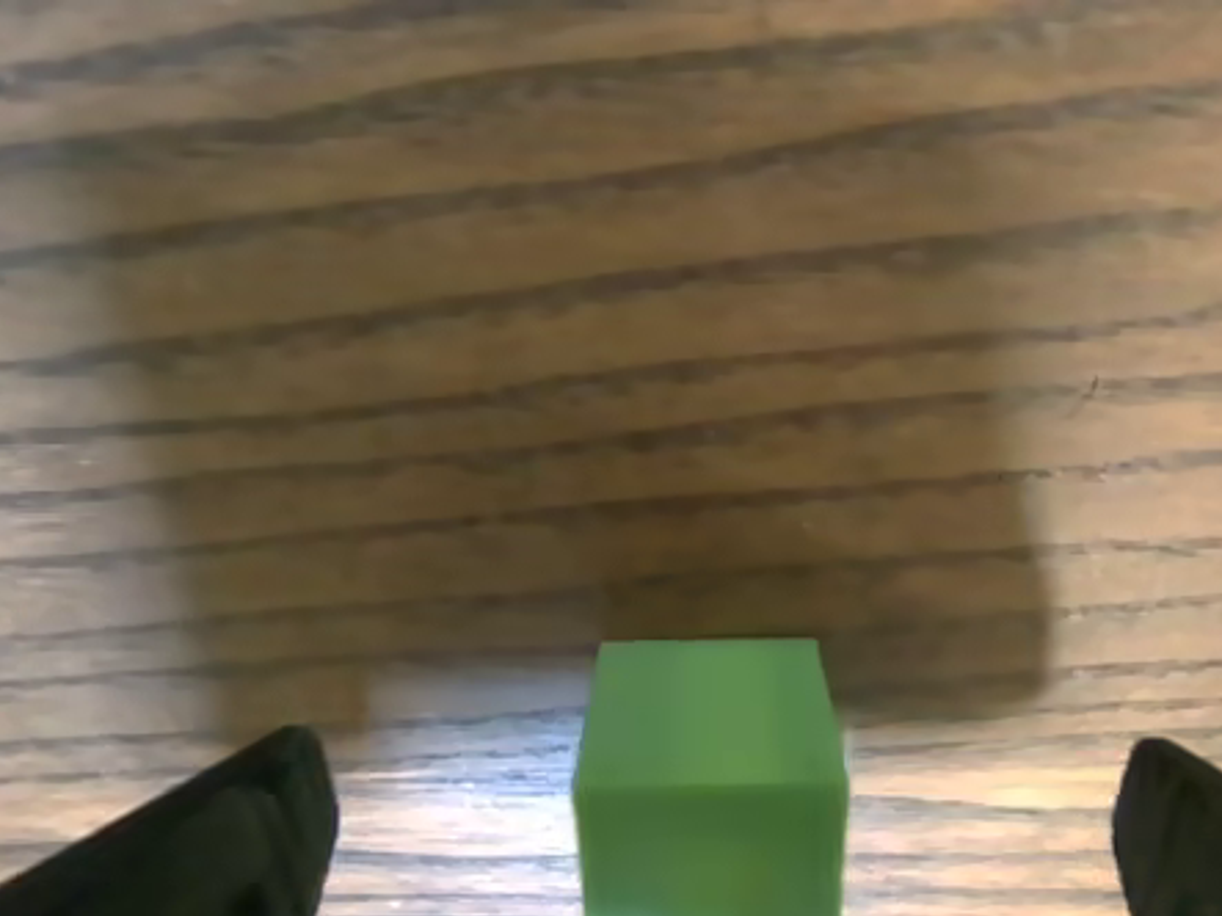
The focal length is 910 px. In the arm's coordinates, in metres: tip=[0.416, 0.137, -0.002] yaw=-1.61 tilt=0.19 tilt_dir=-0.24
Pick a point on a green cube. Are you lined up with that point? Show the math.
Green cube: at (710, 801)
Where the gripper would land: (721, 783)
Error right in the picture: about -0.002 m
Error up in the picture: about 0.009 m
Picture right, in the arm's axes = (cos(yaw), sin(yaw)) = (cos(-1.61), sin(-1.61)) = (-0.039, -0.999)
Picture up, in the arm's axes = (-sin(yaw), cos(yaw)) = (0.999, -0.039)
Move = error right * picture right + error up * picture up = -0.002 * (-0.039, -0.999) + 0.009 * (0.999, -0.039) = (0.009, 0.002) m
Goal = tip + move = (0.416, 0.137) + (0.009, 0.002) = (0.425, 0.139) m
Length of the move = sqrt(0.009^2 + 0.002^2) = 0.009 m
Lined up (within 0.02 m)? 0.009 < 0.02, so yes
